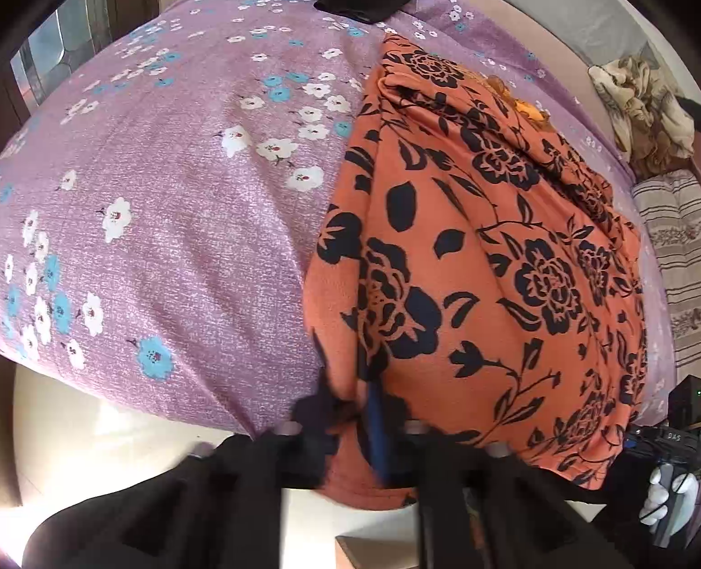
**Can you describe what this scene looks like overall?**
A gripper with dark jaws is at the edge of a bed covered by a purple sheet with white and blue flowers. An orange garment or cloth with a black floral print lies across the bed and hangs over its edge. Other fabrics are on the right, along with part of another robotic device with a pale gripper or hand, and the floor below is light-coloured.

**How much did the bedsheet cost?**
The photo doesn't show what the bedsheet cost, so I can't tell.

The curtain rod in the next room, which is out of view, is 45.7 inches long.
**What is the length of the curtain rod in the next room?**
The curtain rod is 45.7 inches long.

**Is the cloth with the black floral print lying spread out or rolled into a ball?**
It is lying mostly spread out, with some folds in it.

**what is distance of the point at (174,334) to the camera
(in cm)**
10.0

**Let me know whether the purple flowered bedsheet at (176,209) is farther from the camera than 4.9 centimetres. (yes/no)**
yes

